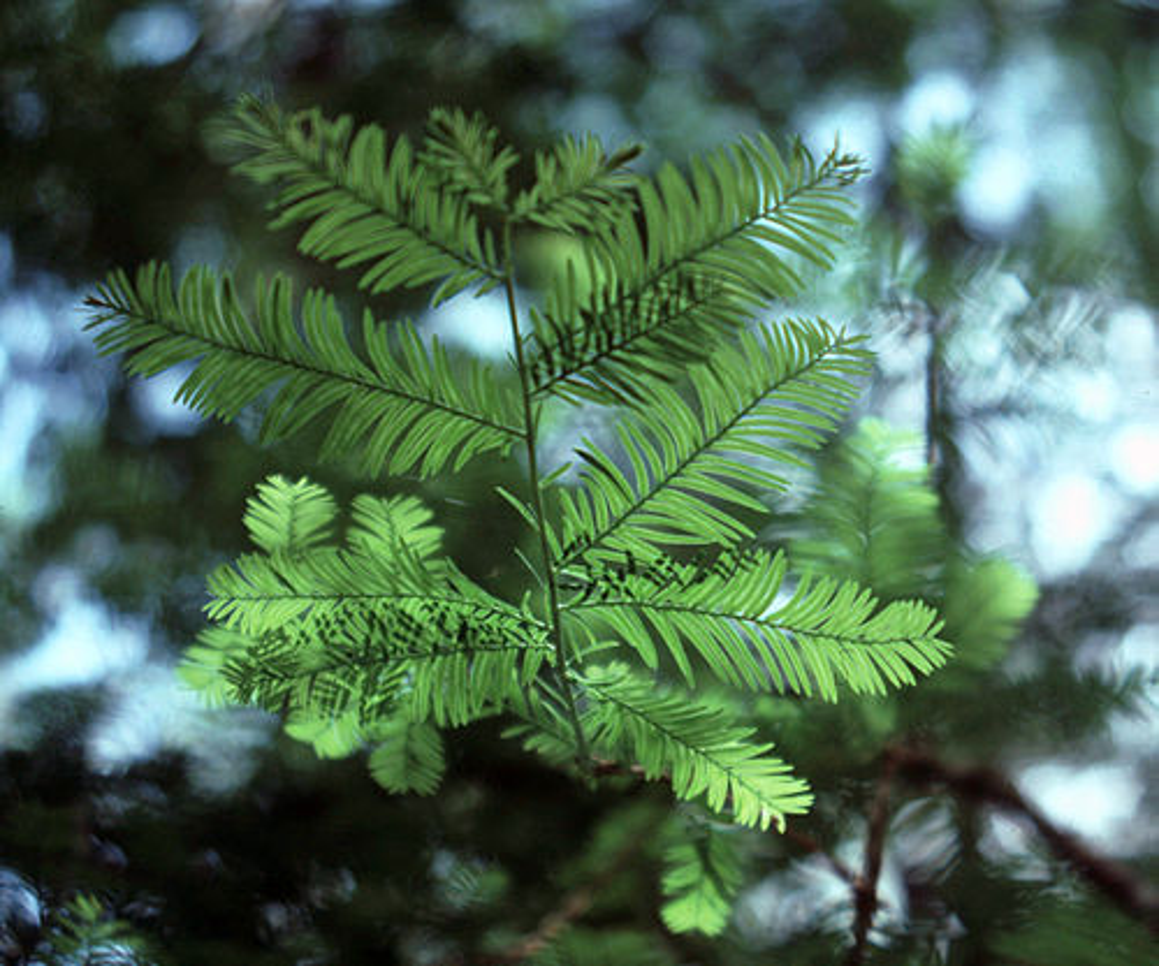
The estimated depth of the taxus floridana sprig at <603, 529> from the camera is 282 mm.
The range from the camera to the surface at <448, 404> is 270 mm.
Of the surface at <460, 225> and the surface at <828, 828>, the one nearer the lens is the surface at <460, 225>.
In camera coordinates, the feathery frond at <307, 371> has a depth of 261 mm.
The vector from the feathery frond at <307, 371> to the taxus floridana sprig at <603, 529> has a length of 82 mm.
